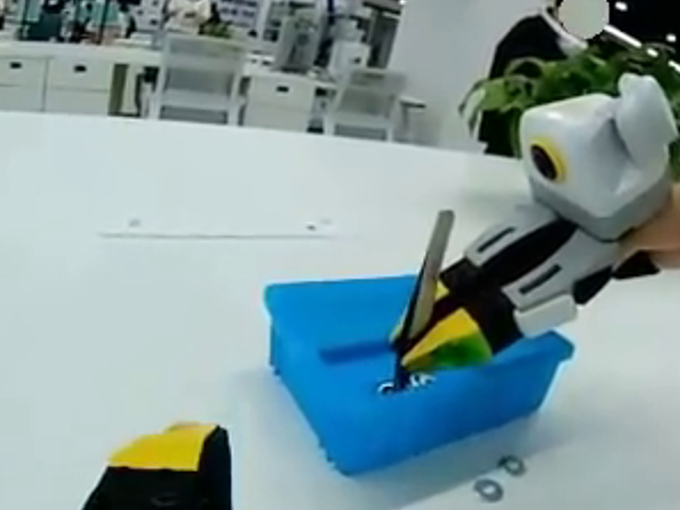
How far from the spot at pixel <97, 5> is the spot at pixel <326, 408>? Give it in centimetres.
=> 557.3
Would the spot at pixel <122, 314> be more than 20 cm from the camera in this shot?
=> Yes
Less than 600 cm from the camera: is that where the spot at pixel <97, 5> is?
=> Yes
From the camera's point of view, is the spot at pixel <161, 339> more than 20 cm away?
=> Yes
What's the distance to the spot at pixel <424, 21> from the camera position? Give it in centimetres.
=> 353.2
